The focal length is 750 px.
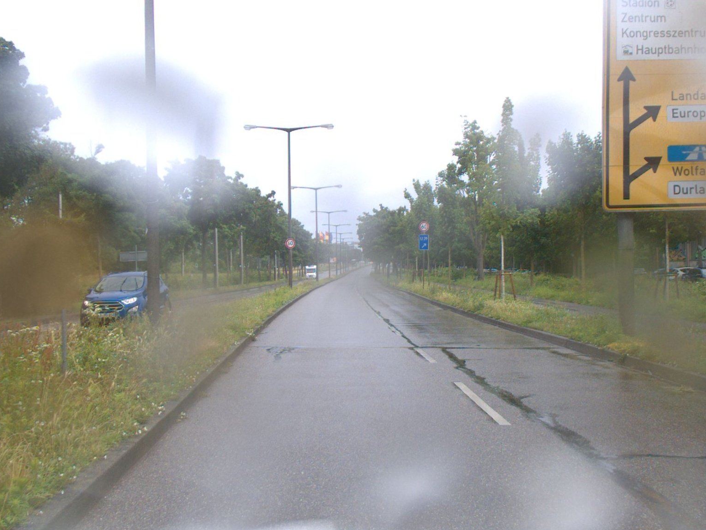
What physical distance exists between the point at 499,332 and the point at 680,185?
904 cm

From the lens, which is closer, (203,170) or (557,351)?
(557,351)

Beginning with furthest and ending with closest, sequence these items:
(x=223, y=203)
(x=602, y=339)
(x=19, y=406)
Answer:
(x=223, y=203) → (x=602, y=339) → (x=19, y=406)

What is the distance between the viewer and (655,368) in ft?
38.3

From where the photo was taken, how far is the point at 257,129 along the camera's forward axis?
155 feet

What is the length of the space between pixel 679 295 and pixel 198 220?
178 ft

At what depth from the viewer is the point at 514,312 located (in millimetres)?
22535

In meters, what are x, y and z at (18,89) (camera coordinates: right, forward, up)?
(-12.30, 27.39, 6.15)

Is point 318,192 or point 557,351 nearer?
point 557,351

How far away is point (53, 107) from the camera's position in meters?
29.2

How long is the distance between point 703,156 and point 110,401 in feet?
39.5

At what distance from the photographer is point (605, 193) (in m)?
14.8

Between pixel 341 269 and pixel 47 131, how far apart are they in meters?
24.0

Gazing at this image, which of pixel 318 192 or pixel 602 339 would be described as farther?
pixel 318 192

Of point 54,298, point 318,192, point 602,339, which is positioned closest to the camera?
point 54,298

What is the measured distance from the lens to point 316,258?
154 ft

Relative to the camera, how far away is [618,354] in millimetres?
12889

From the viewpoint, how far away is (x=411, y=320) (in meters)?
46.9

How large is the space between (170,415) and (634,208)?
421 inches

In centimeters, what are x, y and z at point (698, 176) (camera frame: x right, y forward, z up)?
(667, 1443, 163)

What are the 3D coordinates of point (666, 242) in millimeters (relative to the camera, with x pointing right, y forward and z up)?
(4242, 10112, 292)

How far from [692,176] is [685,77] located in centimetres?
186

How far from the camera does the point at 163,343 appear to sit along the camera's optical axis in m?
10.6
